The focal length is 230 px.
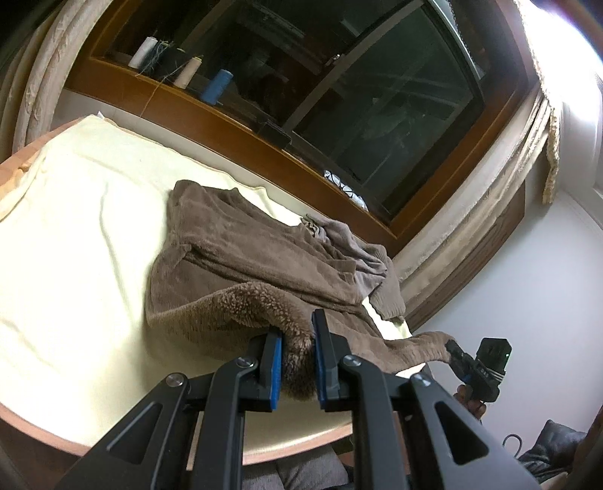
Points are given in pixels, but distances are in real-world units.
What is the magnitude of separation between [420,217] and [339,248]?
0.588 meters

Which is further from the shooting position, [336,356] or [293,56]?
[293,56]

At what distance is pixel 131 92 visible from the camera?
0.368 metres

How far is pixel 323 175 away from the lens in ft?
2.584

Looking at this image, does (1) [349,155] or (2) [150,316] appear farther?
(1) [349,155]

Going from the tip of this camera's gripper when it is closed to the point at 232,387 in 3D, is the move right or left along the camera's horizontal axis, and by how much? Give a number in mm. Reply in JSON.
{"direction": "left", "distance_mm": 20}

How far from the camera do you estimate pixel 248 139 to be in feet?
1.907

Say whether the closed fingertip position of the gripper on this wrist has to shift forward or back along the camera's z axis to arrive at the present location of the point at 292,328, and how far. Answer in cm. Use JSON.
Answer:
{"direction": "back", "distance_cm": 3.0}

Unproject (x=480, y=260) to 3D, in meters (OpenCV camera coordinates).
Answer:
(1.755, 0.048, 1.701)

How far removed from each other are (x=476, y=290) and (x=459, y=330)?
16.72 inches

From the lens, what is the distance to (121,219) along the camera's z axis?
0.258m

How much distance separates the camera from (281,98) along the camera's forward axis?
2.067 feet

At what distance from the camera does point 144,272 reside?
0.237m

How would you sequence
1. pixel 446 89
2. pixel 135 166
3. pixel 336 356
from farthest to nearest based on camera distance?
pixel 446 89 → pixel 135 166 → pixel 336 356

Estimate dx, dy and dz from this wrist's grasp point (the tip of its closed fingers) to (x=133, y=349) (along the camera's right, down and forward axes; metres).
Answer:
(-0.153, 0.054, 0.035)

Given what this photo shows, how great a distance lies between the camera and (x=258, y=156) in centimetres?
62.7

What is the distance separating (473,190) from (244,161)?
1038mm

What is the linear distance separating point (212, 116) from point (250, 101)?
0.593ft

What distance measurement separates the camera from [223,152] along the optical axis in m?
0.588

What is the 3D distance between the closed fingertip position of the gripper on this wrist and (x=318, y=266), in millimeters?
390

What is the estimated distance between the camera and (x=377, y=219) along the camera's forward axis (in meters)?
1.010

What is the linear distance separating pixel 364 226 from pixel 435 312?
1.700 meters

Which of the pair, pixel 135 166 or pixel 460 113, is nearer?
pixel 135 166

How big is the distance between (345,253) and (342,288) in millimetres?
221

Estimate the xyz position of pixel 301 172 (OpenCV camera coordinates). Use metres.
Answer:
(0.015, -0.261, 0.702)

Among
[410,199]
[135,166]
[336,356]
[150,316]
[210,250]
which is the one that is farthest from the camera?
[410,199]

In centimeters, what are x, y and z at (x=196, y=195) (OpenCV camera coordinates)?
(-17.0, -10.3, 36.2)
